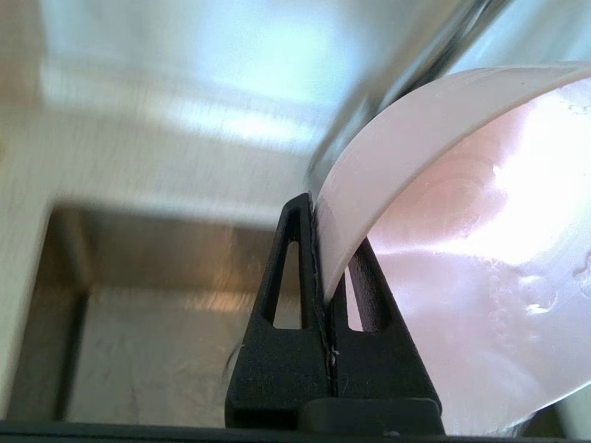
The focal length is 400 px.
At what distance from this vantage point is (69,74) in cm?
39.4

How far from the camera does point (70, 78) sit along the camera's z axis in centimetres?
39.6

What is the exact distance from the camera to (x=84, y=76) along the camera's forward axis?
0.40 metres

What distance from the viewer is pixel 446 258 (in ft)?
0.60
